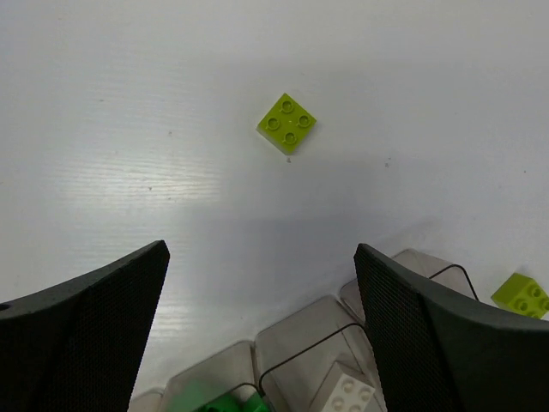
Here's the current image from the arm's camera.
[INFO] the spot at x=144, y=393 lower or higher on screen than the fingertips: lower
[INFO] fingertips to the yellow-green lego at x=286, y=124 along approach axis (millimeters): 119
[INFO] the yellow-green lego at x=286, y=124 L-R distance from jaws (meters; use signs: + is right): 0.014
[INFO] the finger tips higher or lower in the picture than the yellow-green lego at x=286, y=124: lower
